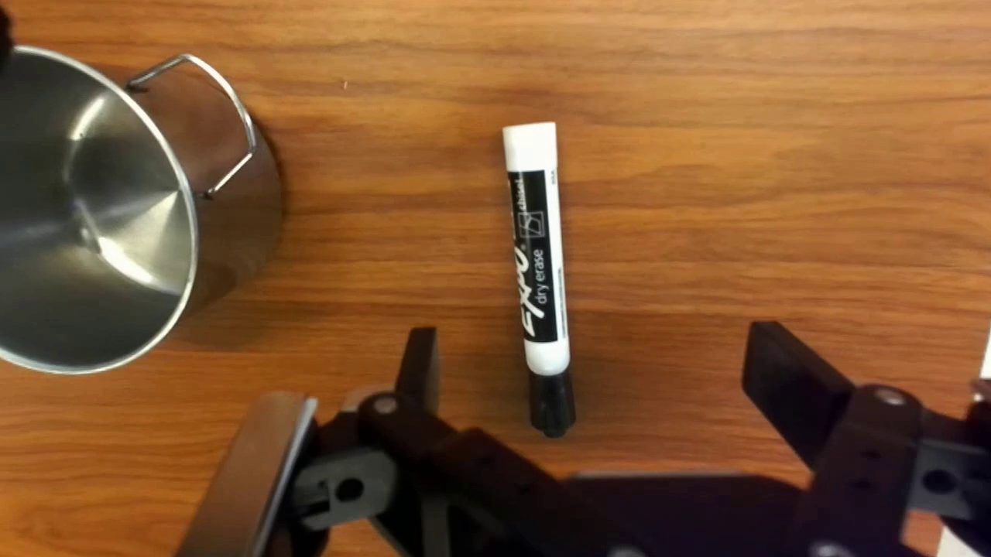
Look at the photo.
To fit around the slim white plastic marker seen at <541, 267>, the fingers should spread 1.8cm.
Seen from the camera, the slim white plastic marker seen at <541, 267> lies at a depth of 21.9cm.
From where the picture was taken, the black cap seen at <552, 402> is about 24.0cm away.
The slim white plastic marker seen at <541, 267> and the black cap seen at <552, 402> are 6.1cm apart.
